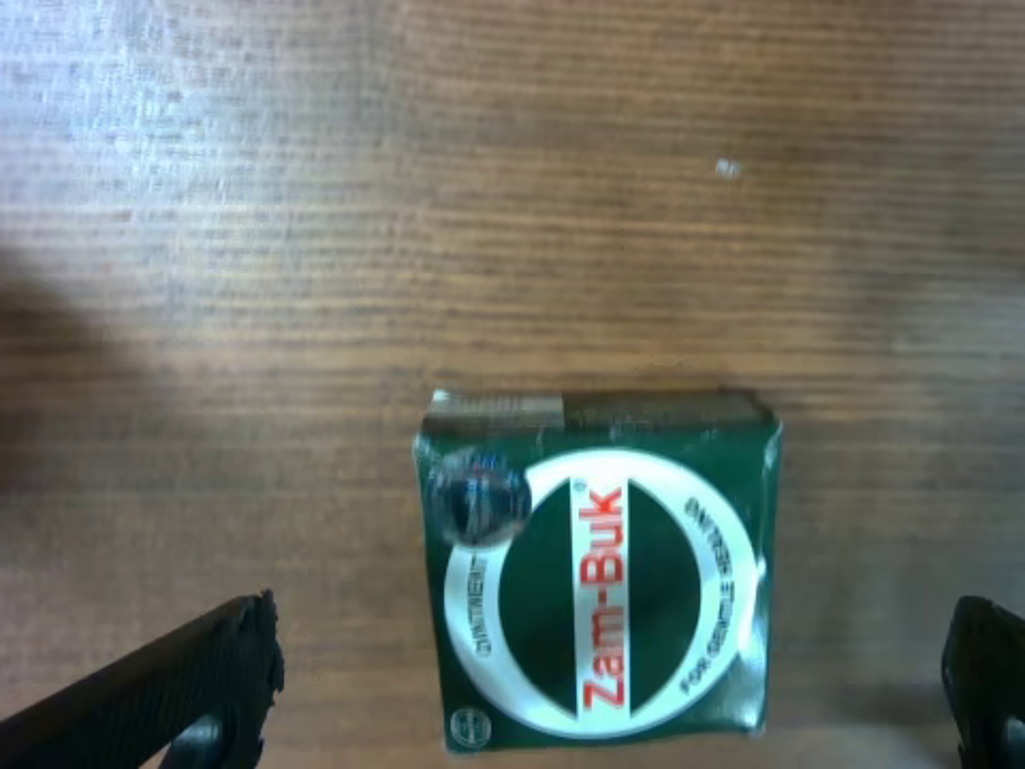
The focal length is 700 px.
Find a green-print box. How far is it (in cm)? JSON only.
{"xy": [598, 492], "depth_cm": 11.9}
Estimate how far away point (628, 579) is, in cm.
12.3
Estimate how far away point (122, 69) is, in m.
0.118
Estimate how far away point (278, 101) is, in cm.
12.2
